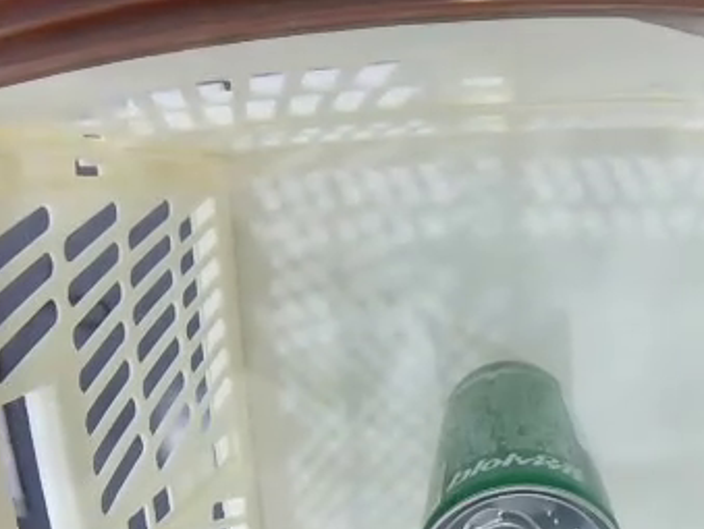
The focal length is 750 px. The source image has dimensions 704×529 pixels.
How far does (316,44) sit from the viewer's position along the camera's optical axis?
10.3cm

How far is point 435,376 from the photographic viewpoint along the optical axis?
291 millimetres

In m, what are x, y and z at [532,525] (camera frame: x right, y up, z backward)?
(0.041, -0.059, -0.159)

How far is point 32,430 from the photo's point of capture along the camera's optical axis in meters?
0.17

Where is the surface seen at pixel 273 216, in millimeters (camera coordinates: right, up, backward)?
(-31, 19, -297)

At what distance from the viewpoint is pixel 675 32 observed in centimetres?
9.5

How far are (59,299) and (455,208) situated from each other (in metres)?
0.15

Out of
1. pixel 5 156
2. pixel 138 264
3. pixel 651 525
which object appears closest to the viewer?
pixel 5 156

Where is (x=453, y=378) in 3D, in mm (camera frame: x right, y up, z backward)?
(40, -44, -290)

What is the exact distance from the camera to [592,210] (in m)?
0.27

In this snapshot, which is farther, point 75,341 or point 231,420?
point 231,420

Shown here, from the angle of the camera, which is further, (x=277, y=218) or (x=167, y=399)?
(x=277, y=218)

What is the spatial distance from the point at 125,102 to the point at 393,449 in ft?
0.63

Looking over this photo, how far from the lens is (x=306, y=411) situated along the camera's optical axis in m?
0.30

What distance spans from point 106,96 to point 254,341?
0.595ft

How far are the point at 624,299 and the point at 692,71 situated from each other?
15.2 centimetres

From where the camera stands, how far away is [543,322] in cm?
28.1

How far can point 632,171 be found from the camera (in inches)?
10.60

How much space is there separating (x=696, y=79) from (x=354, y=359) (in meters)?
0.18

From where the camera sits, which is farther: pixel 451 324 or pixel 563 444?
pixel 451 324

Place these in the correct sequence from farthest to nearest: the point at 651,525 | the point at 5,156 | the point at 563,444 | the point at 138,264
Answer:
the point at 651,525
the point at 138,264
the point at 563,444
the point at 5,156

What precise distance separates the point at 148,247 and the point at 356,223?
87 millimetres

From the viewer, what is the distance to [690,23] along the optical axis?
90mm
